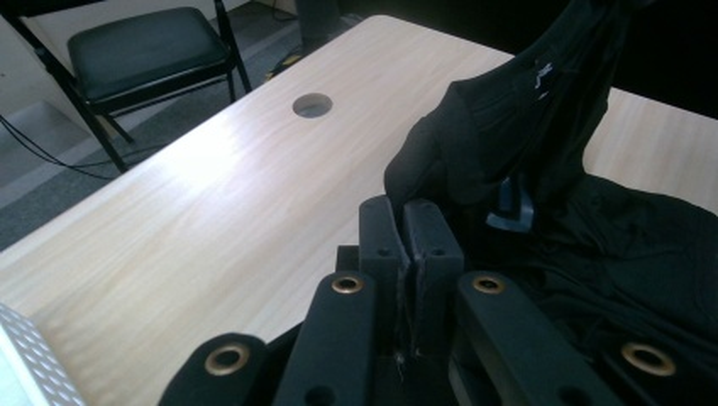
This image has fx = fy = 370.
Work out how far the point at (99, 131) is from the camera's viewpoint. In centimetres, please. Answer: 96.0
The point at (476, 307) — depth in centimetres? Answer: 6.7
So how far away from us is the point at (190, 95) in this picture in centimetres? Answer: 154.6
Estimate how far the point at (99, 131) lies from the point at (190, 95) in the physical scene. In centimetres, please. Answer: 64.4
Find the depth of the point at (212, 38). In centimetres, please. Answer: 103.5
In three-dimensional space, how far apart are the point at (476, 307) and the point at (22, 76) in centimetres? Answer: 155.6
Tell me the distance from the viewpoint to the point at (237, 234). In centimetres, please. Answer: 33.7
